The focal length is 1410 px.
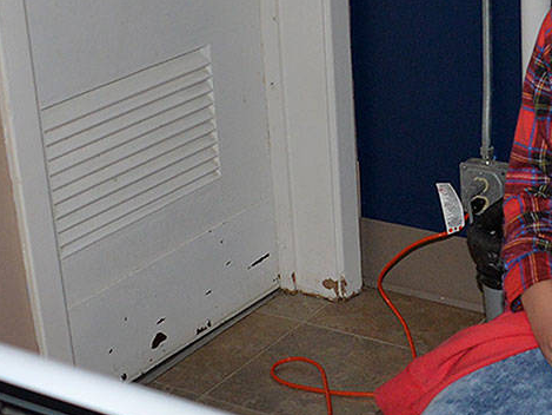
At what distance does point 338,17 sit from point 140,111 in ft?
1.66

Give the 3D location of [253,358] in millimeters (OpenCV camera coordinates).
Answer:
(-49, 333, 3108)

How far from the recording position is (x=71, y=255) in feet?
9.24

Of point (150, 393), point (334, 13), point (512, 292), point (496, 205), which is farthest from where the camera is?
point (334, 13)

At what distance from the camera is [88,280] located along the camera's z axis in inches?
113

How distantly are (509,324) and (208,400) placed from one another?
3.62 ft

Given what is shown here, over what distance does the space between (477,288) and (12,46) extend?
1.21 meters

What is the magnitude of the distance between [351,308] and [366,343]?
0.18 meters

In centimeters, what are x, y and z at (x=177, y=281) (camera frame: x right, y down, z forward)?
(-21, 16, 310)

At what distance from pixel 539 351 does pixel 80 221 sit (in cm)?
117

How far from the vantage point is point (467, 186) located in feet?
9.64

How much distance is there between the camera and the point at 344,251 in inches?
130

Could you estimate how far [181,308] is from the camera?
3.13 meters

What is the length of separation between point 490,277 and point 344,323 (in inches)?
31.3

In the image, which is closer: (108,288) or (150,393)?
(150,393)

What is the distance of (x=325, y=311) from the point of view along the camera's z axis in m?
3.29

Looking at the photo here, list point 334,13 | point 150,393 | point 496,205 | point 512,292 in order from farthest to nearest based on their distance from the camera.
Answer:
point 334,13
point 496,205
point 512,292
point 150,393

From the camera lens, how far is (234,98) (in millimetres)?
3166

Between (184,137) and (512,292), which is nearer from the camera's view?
(512,292)

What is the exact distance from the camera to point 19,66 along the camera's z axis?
260cm

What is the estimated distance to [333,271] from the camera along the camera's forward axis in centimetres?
332

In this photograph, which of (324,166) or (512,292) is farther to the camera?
(324,166)

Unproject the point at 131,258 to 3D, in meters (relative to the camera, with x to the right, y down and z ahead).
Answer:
(-0.30, 0.11, 2.97)
